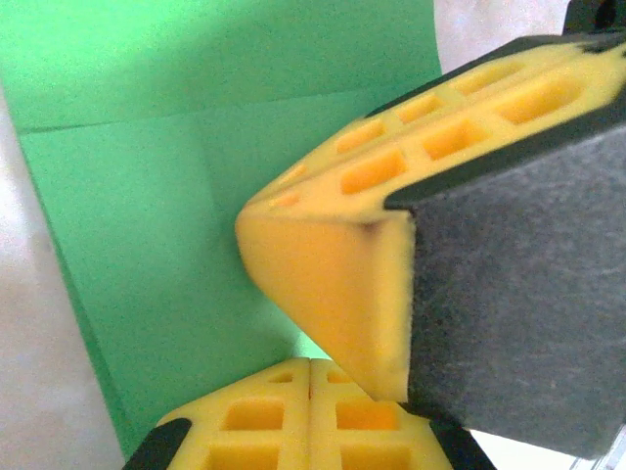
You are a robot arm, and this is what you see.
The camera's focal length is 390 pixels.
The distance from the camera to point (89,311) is 0.07 metres.
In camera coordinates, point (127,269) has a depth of 0.07 metres.
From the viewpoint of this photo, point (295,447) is 0.06 metres away.
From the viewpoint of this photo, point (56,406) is 0.07 metres away.
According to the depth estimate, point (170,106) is 0.07 metres from the camera.
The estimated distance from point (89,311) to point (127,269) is 0.01 metres.
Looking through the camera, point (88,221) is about 0.07 metres away.
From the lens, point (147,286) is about 0.07 metres away.
